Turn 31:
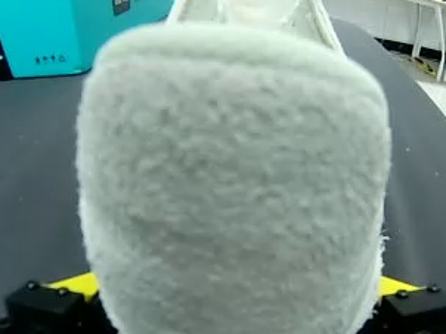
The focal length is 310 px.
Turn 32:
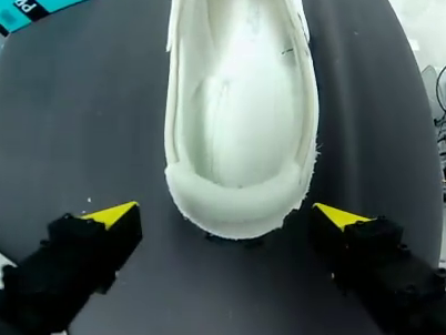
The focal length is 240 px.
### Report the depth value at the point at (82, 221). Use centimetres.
about 8cm

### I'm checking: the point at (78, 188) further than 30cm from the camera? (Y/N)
N

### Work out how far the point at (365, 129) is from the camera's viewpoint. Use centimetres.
about 18cm

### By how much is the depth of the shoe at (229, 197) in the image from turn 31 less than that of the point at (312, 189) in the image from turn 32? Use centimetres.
13cm

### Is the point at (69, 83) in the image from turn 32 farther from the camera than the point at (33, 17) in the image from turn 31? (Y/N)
N

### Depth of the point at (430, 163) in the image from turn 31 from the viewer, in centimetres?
about 20cm

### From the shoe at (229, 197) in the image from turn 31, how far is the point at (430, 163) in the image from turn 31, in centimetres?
about 22cm

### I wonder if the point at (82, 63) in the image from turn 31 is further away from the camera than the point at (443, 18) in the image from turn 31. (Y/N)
N

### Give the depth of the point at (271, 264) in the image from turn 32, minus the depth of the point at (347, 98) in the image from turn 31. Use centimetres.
13cm

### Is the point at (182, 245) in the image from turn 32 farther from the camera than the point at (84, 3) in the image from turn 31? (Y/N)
N

